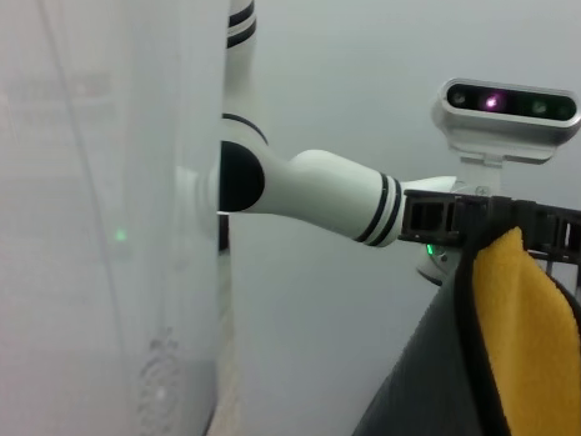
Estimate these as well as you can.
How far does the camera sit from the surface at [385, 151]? The depth is 0.765 m.
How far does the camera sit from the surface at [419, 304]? The depth is 0.820 m.
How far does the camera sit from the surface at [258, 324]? The depth is 0.855 m.
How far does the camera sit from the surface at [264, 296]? The depth is 0.842 m.
